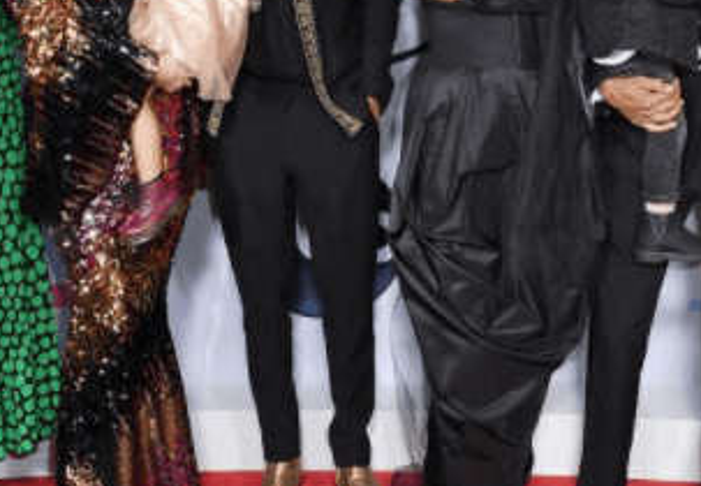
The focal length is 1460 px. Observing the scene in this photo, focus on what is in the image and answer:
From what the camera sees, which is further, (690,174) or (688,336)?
(688,336)

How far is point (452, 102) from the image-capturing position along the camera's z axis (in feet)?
11.2

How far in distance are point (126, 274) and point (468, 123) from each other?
0.91 metres

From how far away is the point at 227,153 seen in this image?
3856 millimetres

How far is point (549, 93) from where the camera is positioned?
132 inches

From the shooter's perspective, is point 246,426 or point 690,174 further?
point 246,426

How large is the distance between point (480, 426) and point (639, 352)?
1.48 feet

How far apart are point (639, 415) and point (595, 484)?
2.37 ft

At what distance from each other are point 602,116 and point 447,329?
64cm

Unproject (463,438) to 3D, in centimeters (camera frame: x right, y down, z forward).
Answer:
(27, 47, 354)

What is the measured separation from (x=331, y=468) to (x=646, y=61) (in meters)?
1.76

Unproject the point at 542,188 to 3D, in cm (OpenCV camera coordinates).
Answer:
(45, -13, 339)

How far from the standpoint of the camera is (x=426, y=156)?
3469 millimetres

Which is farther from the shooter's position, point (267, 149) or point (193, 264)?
point (193, 264)

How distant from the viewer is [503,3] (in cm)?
336

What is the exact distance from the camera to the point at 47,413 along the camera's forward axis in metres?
3.97

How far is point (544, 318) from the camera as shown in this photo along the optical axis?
348cm

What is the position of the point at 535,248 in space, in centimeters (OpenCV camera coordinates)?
(43, 1, 342)

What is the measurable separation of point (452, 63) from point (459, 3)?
0.15 m

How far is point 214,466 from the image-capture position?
4515 mm

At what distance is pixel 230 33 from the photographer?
11.3ft
